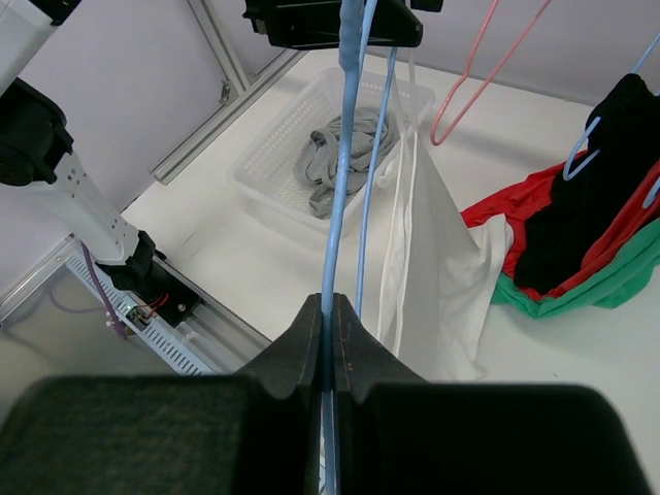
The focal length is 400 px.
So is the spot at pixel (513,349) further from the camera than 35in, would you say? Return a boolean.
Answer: False
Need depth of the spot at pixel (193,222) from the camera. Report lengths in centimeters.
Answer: 83.4
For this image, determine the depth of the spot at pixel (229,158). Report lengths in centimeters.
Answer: 91.8
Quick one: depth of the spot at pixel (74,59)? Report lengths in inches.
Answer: 29.1
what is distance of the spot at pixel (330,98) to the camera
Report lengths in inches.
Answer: 33.6
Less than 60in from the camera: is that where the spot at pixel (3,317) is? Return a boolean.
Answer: True
